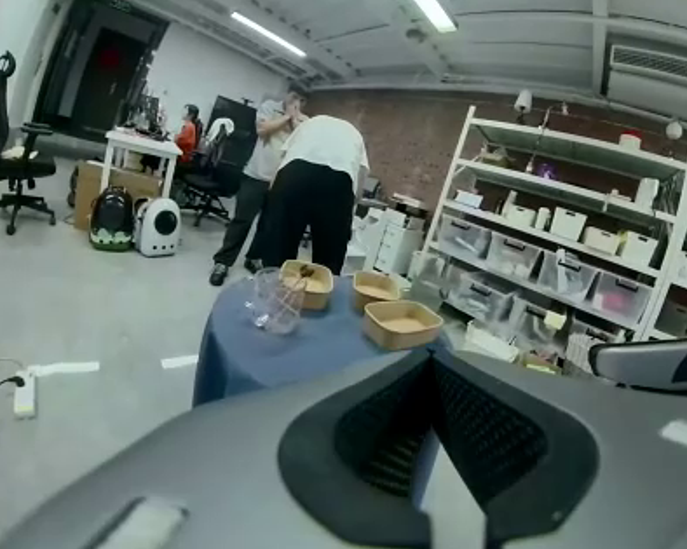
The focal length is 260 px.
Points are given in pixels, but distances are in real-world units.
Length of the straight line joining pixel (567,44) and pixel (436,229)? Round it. 221 cm
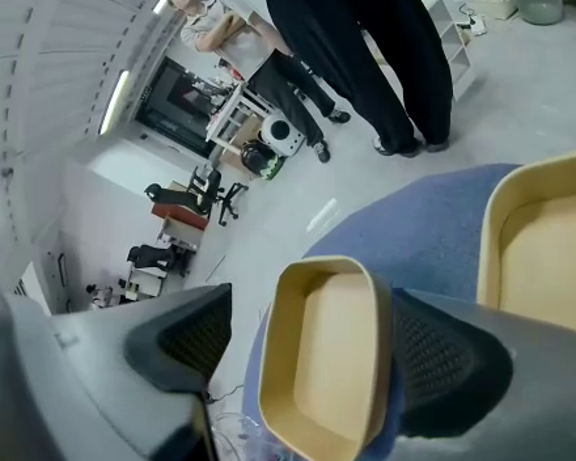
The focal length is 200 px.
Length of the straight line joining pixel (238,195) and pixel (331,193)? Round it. 171 cm
